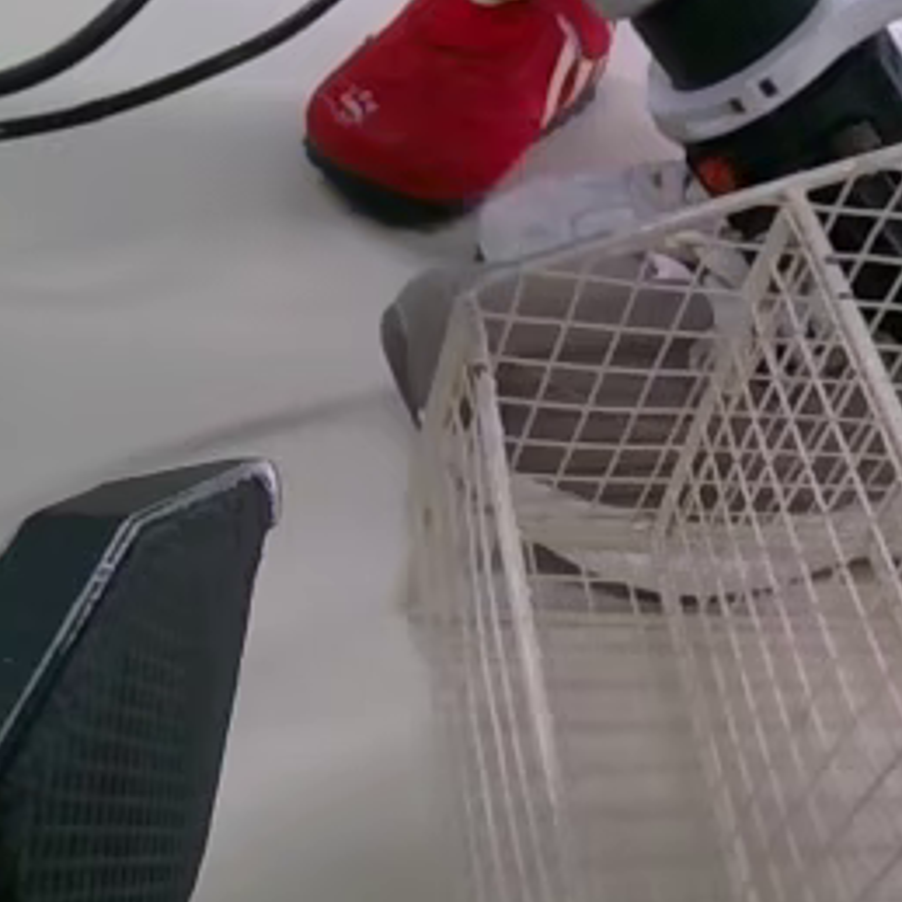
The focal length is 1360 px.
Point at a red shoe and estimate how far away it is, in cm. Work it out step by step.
Position in the image: (416, 127)
Edges: (396, 22), (524, 155)
Size in the image = sqrt((524 - 396)^2 + (155 - 22)^2) = 185 px
Actual size: about 6.5 cm
Depth = focal length * actual size / size in the image = 1360 * 6.5 / 185 = 47.8 cm
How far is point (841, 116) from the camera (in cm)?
36.3
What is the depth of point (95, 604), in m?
0.07
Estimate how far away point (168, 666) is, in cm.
7.9
